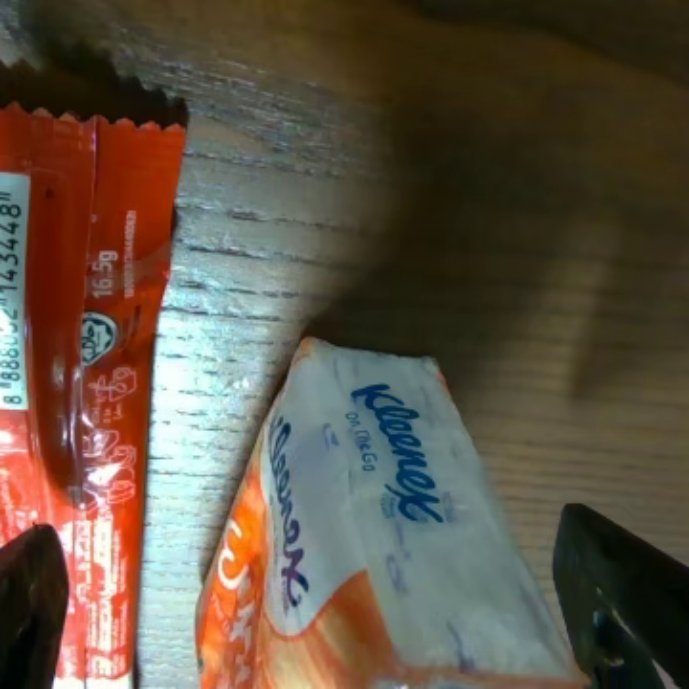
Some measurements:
**Question:** What left/right and up/down correction puts the red stick packet seen at (39, 190) dead ahead of the jaws?
**Answer:** Left by 3.0 cm / up by 5.7 cm.

